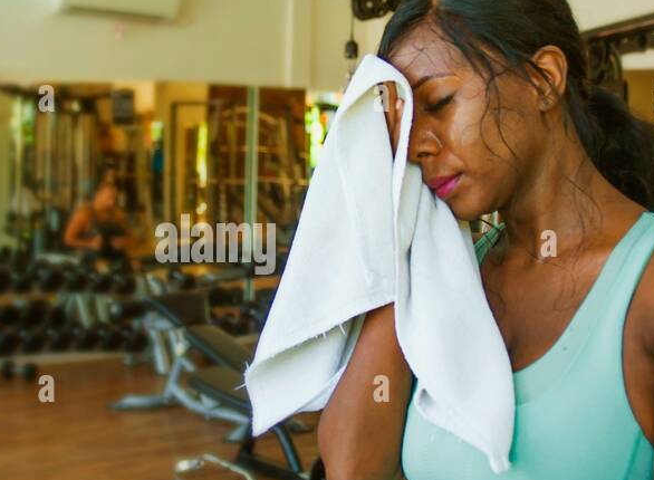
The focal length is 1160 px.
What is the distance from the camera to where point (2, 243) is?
229 inches

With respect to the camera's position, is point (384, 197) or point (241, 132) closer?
point (384, 197)

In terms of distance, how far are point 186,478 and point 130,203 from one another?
2.67m

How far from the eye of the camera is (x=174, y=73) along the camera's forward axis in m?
6.24

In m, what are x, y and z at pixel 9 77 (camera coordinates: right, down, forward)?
(-1.61, -0.83, 5.82)

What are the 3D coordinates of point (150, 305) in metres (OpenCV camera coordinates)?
(-0.65, 0.24, 4.24)

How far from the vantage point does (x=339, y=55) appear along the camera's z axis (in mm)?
2192

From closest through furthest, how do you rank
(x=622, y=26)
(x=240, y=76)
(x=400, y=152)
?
(x=400, y=152), (x=622, y=26), (x=240, y=76)

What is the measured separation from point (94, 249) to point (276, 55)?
3.04 meters

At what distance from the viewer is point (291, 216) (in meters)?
1.92

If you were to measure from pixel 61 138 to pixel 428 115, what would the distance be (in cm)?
559

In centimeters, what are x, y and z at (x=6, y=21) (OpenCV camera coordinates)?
(-161, -110, 579)

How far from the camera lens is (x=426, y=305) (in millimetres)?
726

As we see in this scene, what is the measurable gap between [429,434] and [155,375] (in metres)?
4.91

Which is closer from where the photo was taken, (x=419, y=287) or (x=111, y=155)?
(x=419, y=287)

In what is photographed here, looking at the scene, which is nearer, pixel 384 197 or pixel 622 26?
pixel 384 197

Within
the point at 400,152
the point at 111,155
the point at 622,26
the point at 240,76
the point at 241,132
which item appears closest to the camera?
the point at 400,152

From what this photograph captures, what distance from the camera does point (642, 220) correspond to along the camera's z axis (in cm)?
75

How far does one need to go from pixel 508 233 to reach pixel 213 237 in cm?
140

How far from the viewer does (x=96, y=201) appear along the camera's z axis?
605 cm

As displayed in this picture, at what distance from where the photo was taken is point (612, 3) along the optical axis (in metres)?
1.97

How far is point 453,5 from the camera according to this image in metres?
0.74

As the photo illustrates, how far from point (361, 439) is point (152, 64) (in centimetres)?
572
